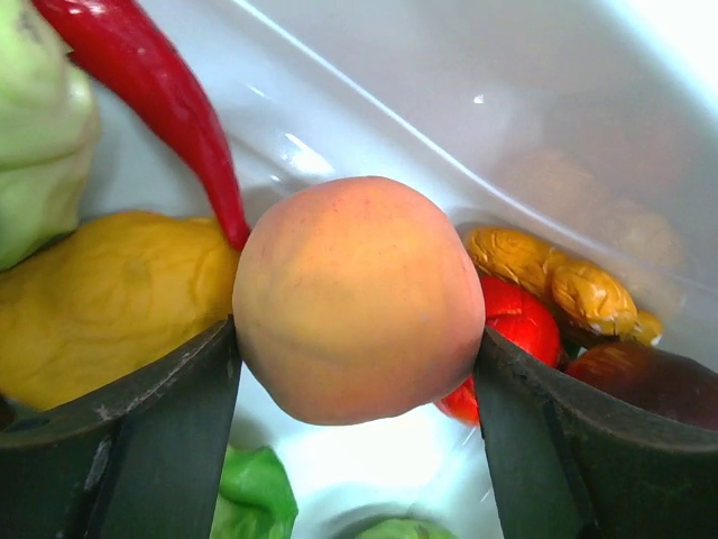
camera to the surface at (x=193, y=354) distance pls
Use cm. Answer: 11.4 centimeters from the camera.
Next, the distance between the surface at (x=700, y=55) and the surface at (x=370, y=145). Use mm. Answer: About 133 millimeters apart.
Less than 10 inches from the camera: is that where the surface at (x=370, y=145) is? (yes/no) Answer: Yes
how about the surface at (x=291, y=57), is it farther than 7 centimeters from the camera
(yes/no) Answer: Yes
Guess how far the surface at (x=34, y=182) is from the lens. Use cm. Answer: 12.4 centimeters or so.
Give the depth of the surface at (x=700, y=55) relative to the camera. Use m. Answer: It's 0.061 meters away.
